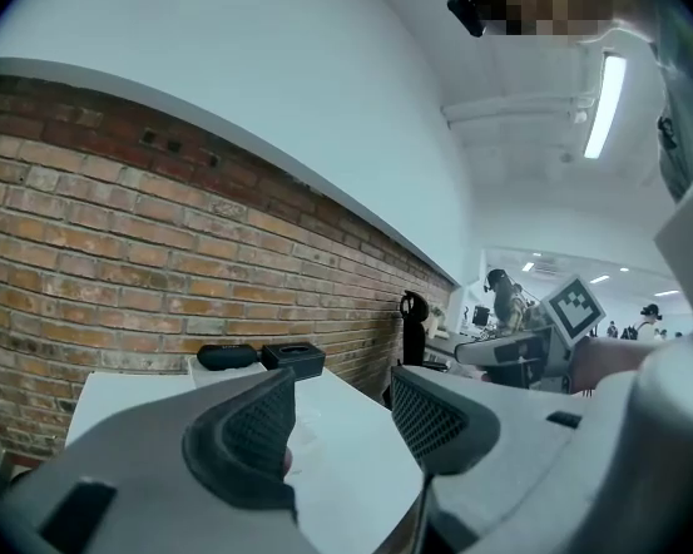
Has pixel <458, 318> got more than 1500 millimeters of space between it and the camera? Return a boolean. True
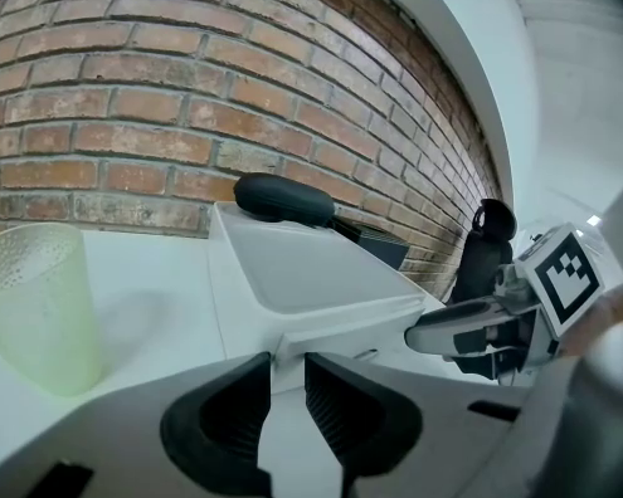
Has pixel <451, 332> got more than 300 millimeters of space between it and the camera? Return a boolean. False
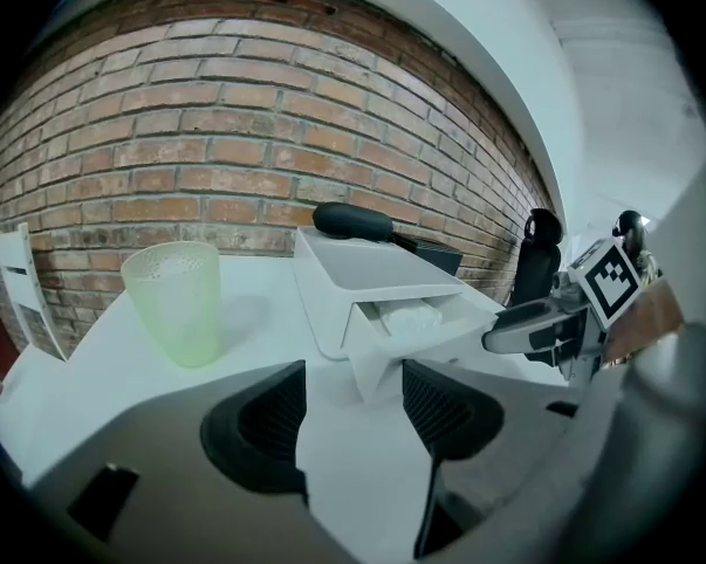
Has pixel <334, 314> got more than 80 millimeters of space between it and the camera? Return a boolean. True
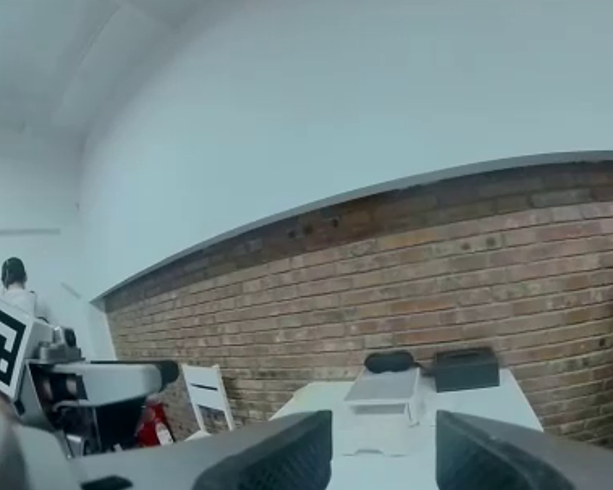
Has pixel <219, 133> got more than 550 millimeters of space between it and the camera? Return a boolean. True
